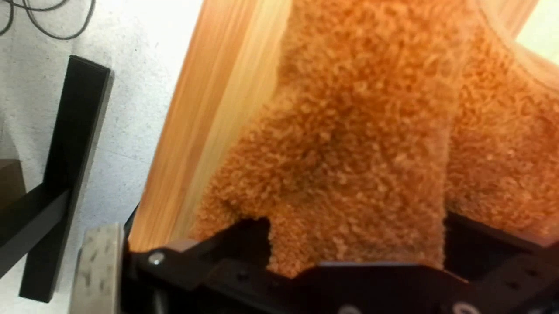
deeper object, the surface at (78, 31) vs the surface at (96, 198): the surface at (96, 198)
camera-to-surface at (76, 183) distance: 28 inches
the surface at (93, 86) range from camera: 25 inches
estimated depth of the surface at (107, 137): 28 inches
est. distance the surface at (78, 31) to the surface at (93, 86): 4 inches
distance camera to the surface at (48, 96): 26 inches
